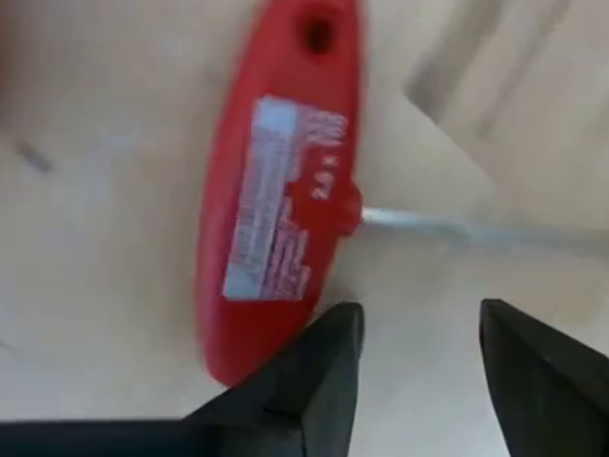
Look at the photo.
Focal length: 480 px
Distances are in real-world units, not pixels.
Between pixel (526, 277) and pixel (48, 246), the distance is 10.4 cm.
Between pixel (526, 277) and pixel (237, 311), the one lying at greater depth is pixel (526, 277).
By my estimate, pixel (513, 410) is 8.1 cm from the camera.
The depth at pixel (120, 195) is 8.8 cm.
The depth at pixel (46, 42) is 7.8 cm.
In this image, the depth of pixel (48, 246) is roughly 8.8 cm.
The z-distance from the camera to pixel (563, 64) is 9.9 cm.
